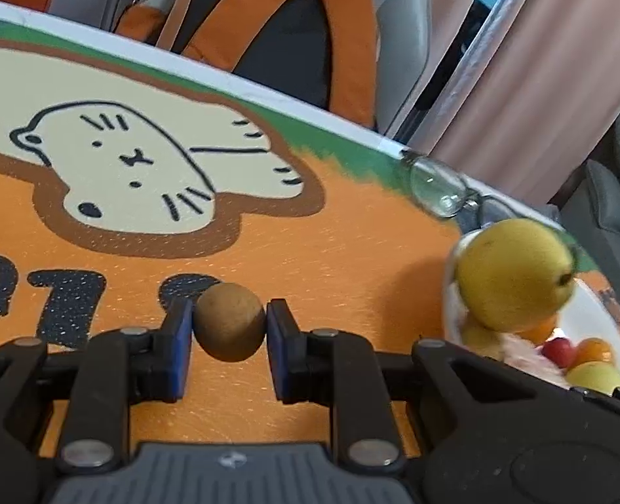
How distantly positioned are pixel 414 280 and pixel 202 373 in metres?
0.165

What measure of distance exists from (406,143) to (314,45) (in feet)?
4.113

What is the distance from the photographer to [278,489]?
0.187 ft

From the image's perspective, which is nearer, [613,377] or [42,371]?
[42,371]

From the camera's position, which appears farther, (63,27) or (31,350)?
(63,27)

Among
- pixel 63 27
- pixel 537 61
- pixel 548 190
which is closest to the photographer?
pixel 63 27

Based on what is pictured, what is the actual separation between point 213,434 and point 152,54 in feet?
0.999

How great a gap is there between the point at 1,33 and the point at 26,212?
0.191 m

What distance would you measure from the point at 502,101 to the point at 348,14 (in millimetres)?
1175

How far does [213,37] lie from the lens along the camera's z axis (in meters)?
0.544

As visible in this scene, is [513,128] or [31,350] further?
[513,128]

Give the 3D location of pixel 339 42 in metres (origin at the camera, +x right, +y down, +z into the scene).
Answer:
(0.046, -0.272, 0.602)

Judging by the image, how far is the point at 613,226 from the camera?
1735 millimetres

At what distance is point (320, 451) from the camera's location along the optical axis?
6.5 centimetres

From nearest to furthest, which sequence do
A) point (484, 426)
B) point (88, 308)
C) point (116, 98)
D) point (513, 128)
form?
point (484, 426) → point (88, 308) → point (116, 98) → point (513, 128)

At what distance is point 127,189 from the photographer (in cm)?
24.7

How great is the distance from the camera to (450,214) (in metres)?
0.393

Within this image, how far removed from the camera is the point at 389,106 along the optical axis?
2.250 ft

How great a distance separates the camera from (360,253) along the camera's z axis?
12.01 inches

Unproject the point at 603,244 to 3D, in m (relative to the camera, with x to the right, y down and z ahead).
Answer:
(1.170, 0.005, 1.679)

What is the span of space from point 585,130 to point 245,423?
79.32 inches

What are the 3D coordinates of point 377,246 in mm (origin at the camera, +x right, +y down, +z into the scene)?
(45, -3, 321)

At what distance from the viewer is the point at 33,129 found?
24.0cm
